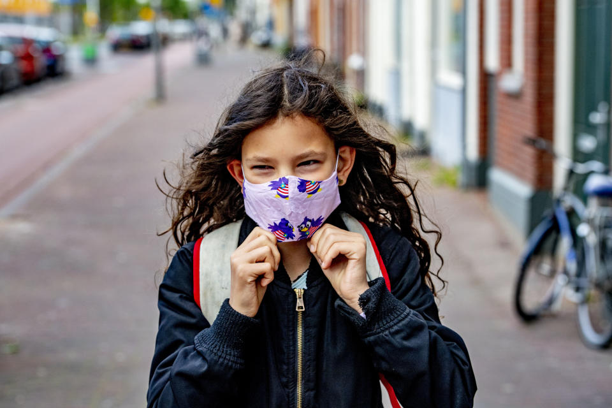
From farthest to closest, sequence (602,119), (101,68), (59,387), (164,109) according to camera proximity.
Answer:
(101,68) > (164,109) > (602,119) > (59,387)

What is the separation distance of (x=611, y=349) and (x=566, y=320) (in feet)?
1.98

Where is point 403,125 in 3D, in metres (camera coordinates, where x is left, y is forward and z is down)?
(-1.62, 14.79, -1.29)

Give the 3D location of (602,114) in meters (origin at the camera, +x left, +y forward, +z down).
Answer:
(-2.20, 6.64, -0.67)

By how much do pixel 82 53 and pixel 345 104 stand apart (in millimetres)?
41539

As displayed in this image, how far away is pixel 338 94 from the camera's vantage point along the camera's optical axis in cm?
196

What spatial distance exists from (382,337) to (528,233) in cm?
608

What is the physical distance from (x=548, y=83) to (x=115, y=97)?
19217 mm

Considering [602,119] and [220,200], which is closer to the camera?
[220,200]

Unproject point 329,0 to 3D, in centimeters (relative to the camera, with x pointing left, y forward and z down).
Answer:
(-70, 2694, -614)

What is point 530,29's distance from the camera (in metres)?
7.57

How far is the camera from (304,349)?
6.07 feet

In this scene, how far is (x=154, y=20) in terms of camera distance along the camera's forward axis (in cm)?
2275

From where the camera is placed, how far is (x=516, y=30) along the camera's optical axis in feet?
26.7

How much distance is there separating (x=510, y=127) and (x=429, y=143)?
4669 millimetres

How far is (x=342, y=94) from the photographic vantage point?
2.00 m

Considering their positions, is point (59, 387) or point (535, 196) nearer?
point (59, 387)

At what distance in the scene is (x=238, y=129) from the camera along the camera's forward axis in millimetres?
1843

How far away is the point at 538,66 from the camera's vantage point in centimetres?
745

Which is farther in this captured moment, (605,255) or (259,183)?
(605,255)

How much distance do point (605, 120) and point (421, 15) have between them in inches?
309

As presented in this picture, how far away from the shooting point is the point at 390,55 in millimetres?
17234

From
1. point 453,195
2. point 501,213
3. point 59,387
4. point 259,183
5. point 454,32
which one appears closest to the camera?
point 259,183
